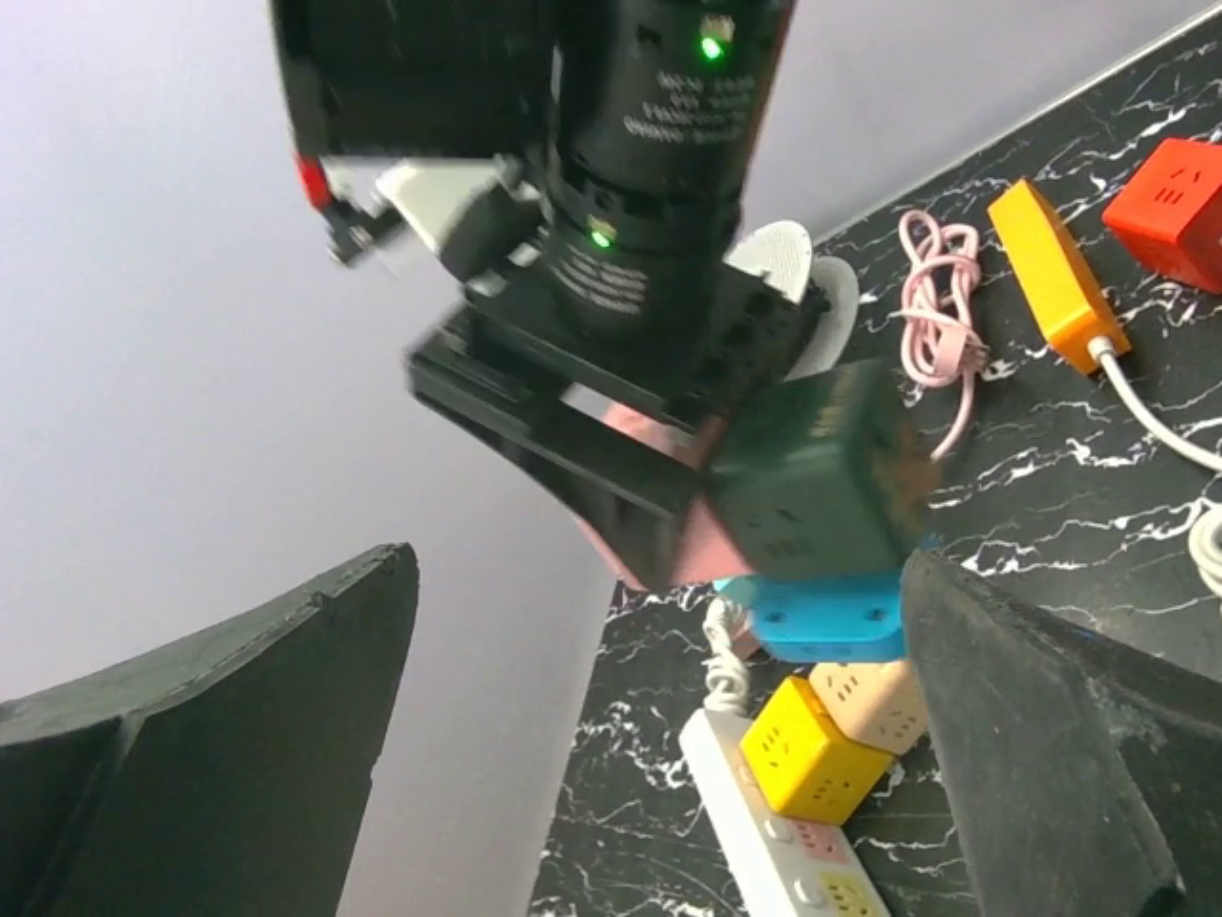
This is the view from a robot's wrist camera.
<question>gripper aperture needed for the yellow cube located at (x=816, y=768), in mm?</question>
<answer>78 millimetres or so.</answer>
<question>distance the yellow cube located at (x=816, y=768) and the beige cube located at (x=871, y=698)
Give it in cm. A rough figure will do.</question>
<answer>Straight line: 5 centimetres.</answer>
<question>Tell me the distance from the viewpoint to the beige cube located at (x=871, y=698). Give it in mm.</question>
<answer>The camera is 471 millimetres from the beige cube located at (x=871, y=698).</answer>
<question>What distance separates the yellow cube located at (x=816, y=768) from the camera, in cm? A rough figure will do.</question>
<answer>About 48 centimetres from the camera.</answer>
